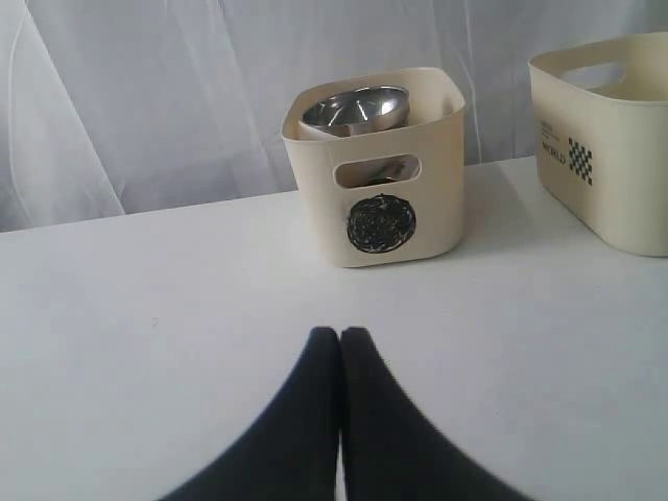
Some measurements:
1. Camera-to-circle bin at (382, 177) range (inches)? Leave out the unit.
19.6
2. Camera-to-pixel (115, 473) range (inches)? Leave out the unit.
13.6
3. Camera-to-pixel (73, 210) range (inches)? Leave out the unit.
34.4
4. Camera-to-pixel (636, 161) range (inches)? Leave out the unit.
16.2
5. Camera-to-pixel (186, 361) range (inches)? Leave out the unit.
17.4
